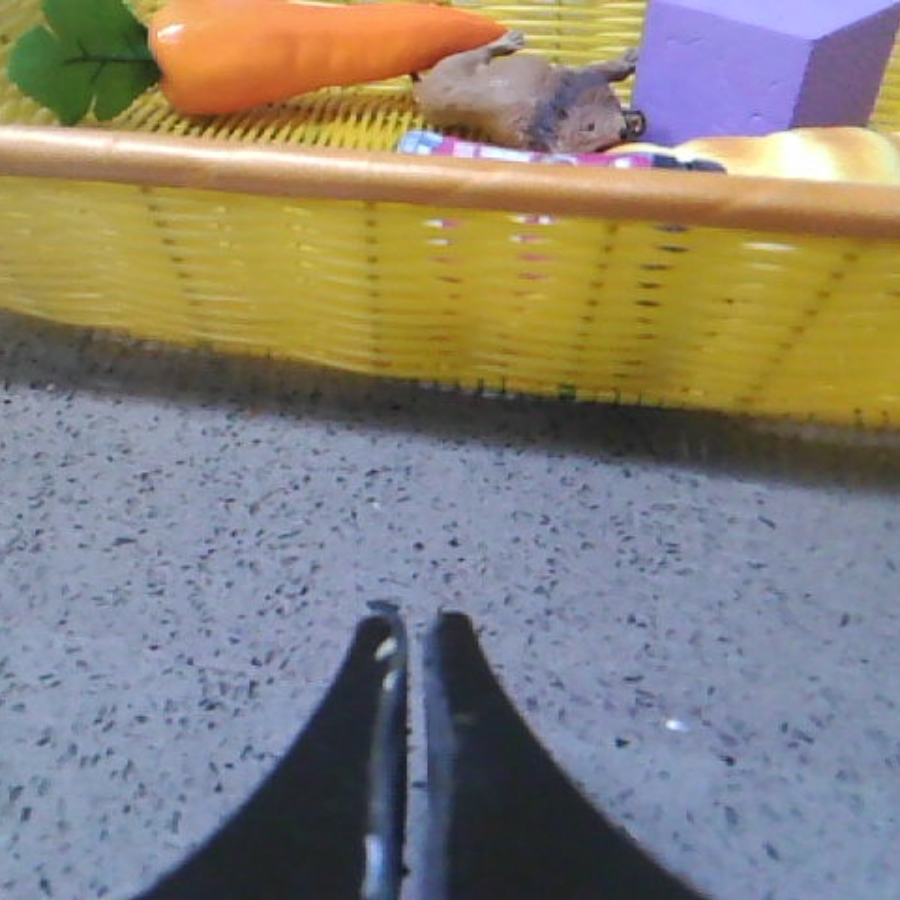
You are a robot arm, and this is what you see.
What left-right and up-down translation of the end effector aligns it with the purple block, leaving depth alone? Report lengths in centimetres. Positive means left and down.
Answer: (-11.0, -7.6)
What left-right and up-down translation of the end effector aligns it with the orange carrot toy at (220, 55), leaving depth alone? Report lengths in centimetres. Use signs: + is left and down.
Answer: (6.4, -8.1)
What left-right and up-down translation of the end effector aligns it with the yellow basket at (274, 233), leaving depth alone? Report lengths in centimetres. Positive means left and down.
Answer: (2.5, -4.4)
